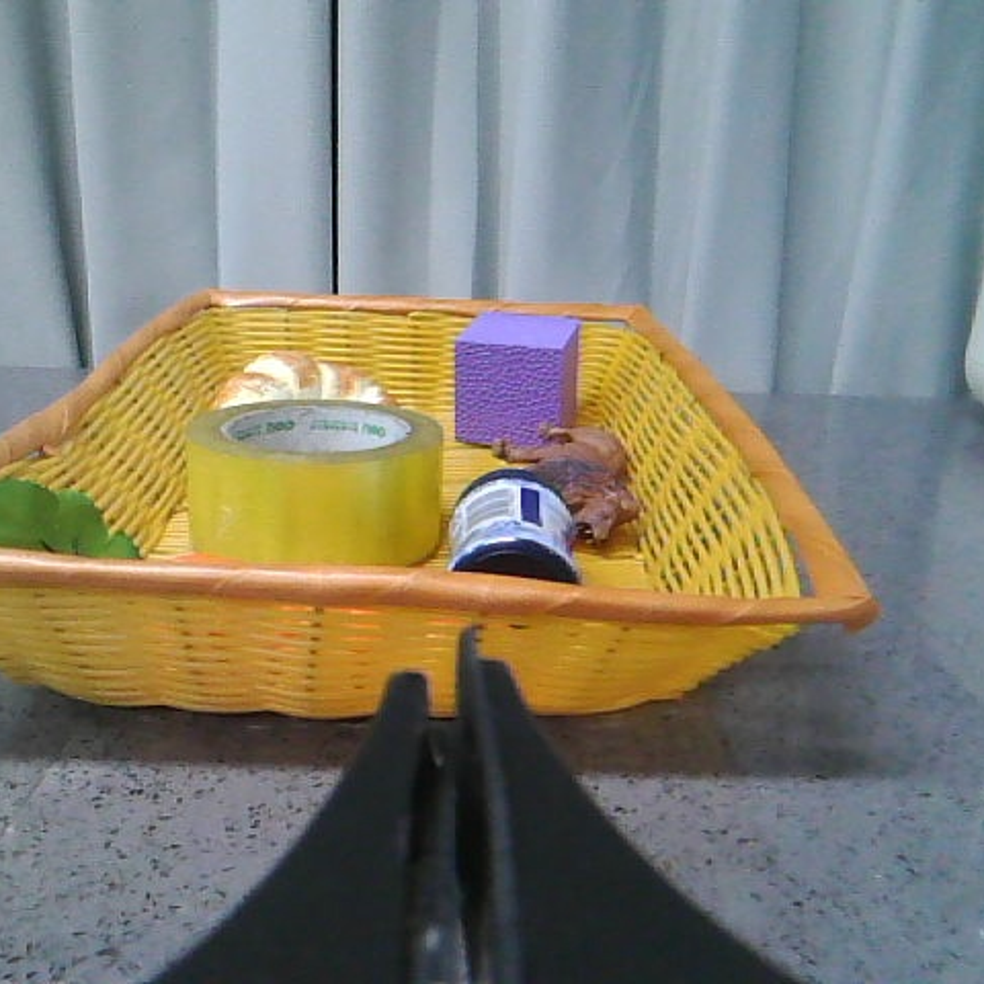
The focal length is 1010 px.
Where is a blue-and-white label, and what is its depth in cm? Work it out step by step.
Pixel: (513, 527)
Edge pixels: (452, 521), (572, 521)
Apparent span = 572 - 452 = 120 px
Physical span ≈ 4.4 cm
Distance from the camera = focal length * physical span / apparent span = 1010 * 4.4 / 120 = 37.0 cm
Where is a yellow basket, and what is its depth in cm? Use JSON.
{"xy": [335, 626], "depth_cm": 27.7}
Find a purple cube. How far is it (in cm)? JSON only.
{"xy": [517, 374], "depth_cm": 53.8}
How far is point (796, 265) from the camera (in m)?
0.749
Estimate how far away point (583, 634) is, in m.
0.280
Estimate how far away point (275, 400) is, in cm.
48.0
